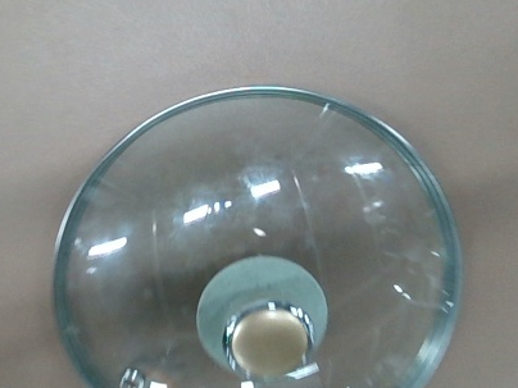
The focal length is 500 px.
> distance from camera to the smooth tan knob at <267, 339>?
Approximately 24 cm.
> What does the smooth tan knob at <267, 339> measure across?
Approximately 4 cm.
